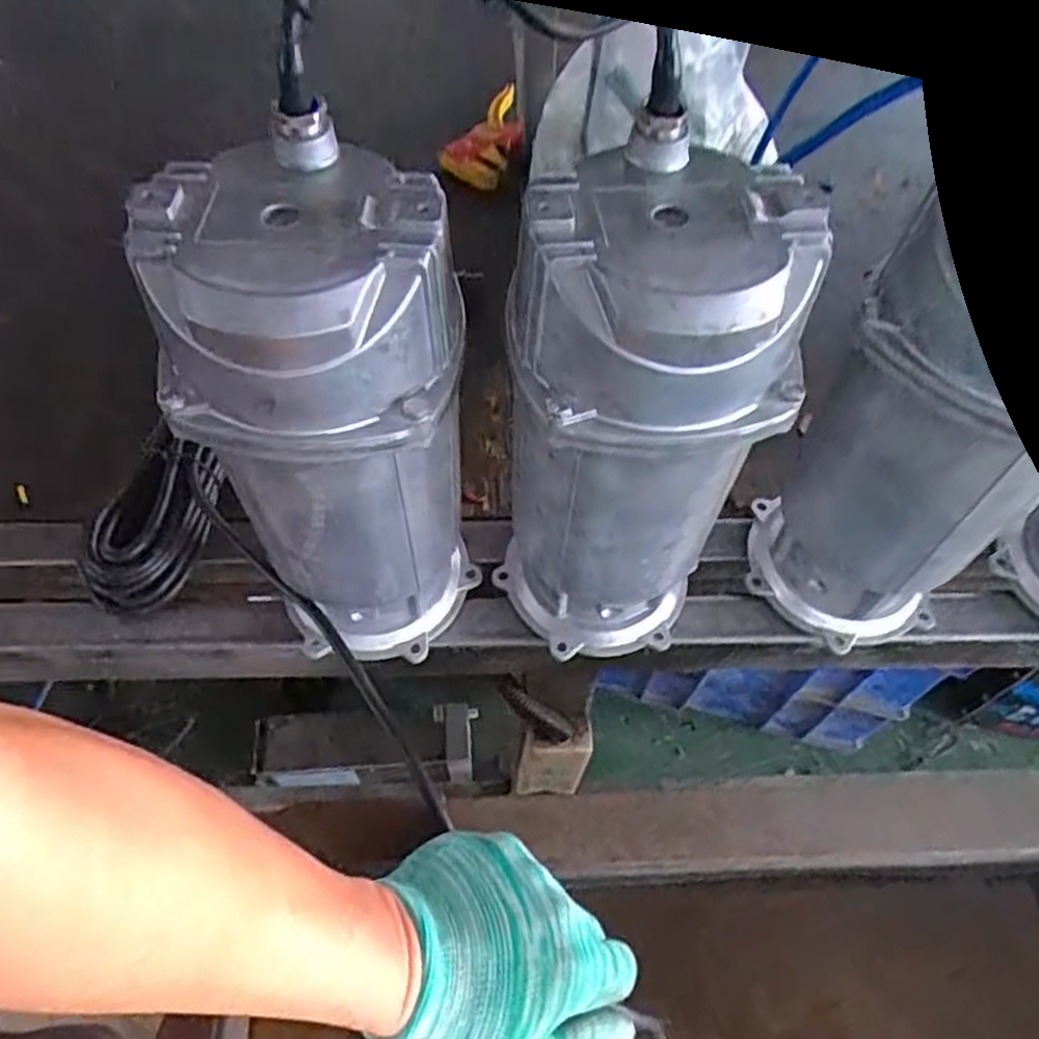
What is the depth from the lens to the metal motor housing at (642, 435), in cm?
42.0
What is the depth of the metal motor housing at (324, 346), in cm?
41.2
